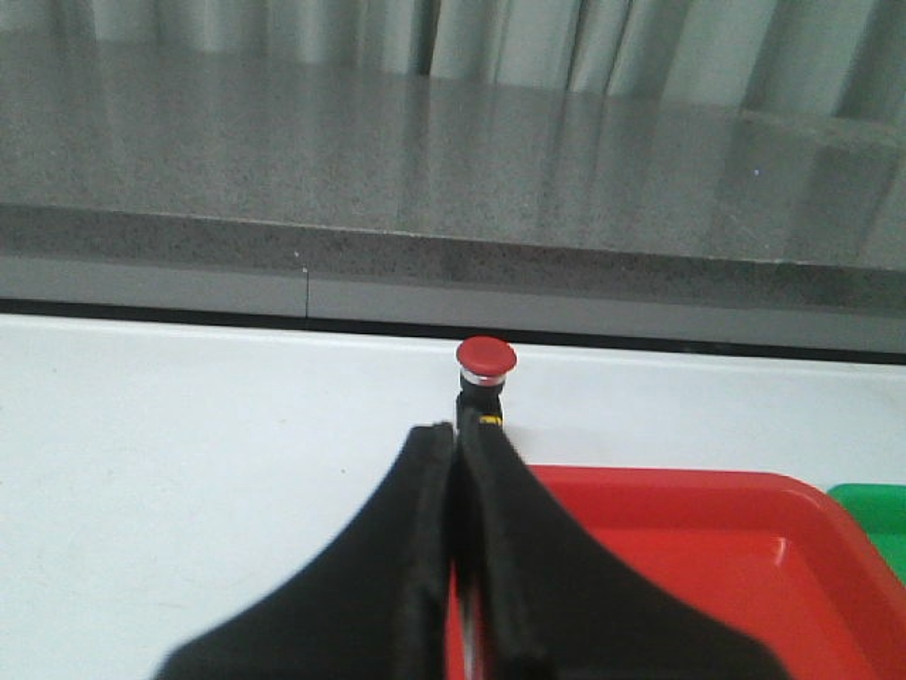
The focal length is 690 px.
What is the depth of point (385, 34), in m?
1.016
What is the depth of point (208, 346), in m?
0.545
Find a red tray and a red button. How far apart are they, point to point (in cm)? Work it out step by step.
Red tray: pixel (756, 548), depth ≈ 42.2 cm
Red button: pixel (483, 354), depth ≈ 43.9 cm
Offset in the image plane ≈ 20.0 cm
Depth offset = 43.9 − 42.2 = 1.7 cm
Total distance = √(offset in the image plane² + depth offset²) = √(20.0² + 1.7²) = 20.1 cm
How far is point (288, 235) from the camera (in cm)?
53.4
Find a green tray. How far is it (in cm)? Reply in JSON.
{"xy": [875, 506], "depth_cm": 44.1}
